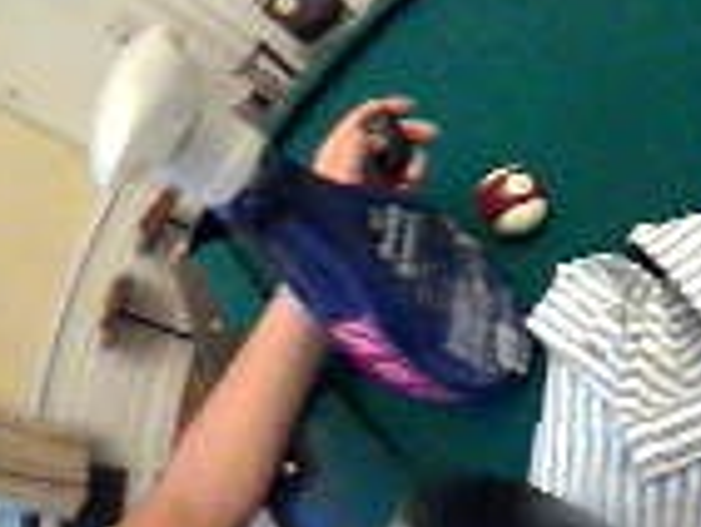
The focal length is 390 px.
How far from the camera would you say the point at 290,415 is? In millimetres, please. No need to be exact. Digits only.
Answer:
334
how far behind the point at 206,524, depth-wise, is the point at 101,256? In millimetres, please. No need to be exact. Digits only.
Answer:
1754
Estimate how far from the lens the point at 643,330 is. In millimetres, please. No need to be exact. Digits only.
Answer:
173
How far away does the point at 589,111 sit from the point where this was shot? In millimetres, please. No need to be exact. Digits only.
Answer:
324
need distance the point at 539,146 to the point at 290,415
In millimetres, please. No need to be exact. Digits only.
Answer:
346
